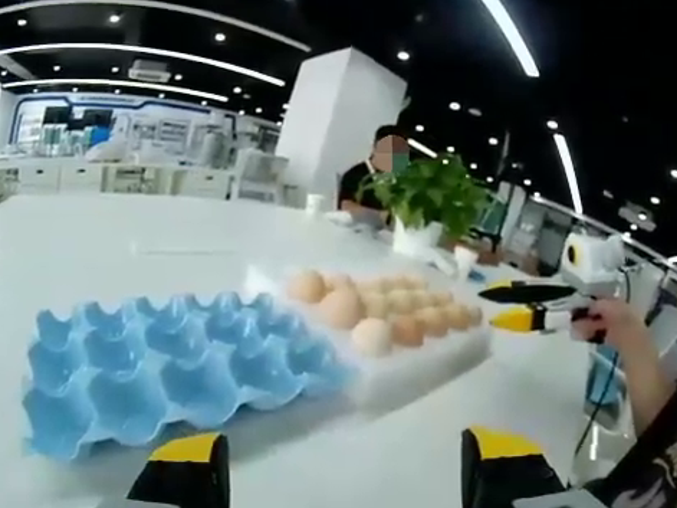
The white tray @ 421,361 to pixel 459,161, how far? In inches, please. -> Roughly 28.8 inches.
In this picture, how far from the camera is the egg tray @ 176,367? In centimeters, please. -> Roughly 16.3 centimeters.
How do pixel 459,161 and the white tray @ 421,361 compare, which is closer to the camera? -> the white tray @ 421,361
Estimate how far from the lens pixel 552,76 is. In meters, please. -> It's 2.308 meters away.
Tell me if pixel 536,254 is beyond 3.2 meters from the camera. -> yes
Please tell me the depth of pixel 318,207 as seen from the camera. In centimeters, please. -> 124.3 centimeters from the camera.
